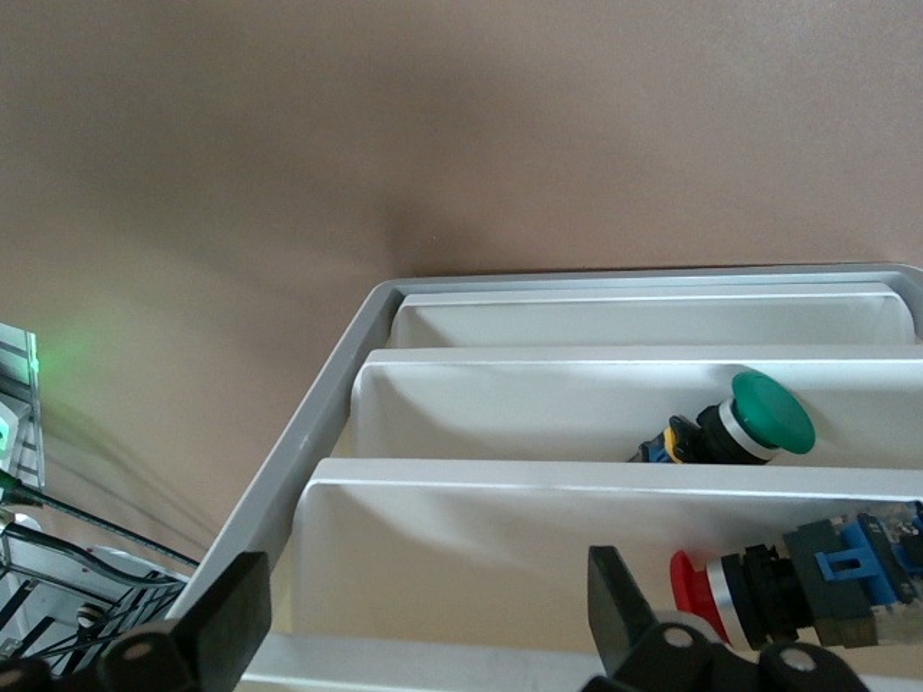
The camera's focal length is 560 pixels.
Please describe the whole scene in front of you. A pale grey and white container with several long, parallel compartments fills the lower right of the view, against a plain brownish surface. One compartment holds a part with a round green cap, and a nearer one holds a part with a red cap and blue and black sections. Dark gripper fingers show along the bottom edge, and cables and a metal frame with a green glow are at the left.
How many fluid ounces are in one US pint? 16 fluid ounces
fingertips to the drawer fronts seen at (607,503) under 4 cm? No
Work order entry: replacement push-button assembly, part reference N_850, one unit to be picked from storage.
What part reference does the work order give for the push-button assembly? N_850
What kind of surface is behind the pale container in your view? A plain, brownish-beige surface
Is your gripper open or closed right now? Open
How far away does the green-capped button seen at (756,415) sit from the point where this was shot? Roughly 21.5 cm
